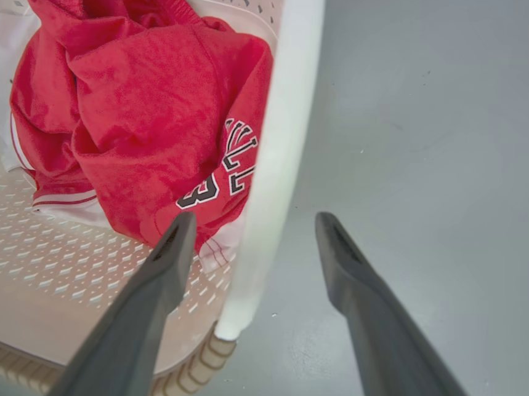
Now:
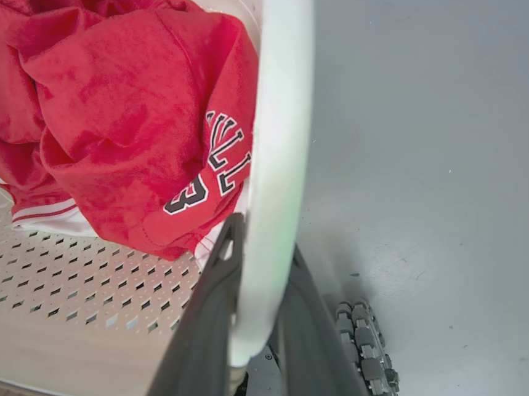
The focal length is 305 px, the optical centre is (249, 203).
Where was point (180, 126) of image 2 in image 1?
moved
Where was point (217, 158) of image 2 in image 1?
moved
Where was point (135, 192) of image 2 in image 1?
moved
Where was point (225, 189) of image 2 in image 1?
moved
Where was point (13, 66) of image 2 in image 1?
moved
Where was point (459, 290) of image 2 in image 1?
out of view
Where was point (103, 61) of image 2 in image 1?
moved
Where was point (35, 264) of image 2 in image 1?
moved
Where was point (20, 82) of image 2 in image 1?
moved
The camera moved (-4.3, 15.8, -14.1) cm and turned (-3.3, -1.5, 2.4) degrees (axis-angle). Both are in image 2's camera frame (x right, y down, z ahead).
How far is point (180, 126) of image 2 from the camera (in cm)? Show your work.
Same point in image 1: it moved, so can't triangulate
Depth ≈ 19.9 cm
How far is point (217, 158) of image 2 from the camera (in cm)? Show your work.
Same point in image 1: it moved, so can't triangulate
Depth ≈ 18.9 cm
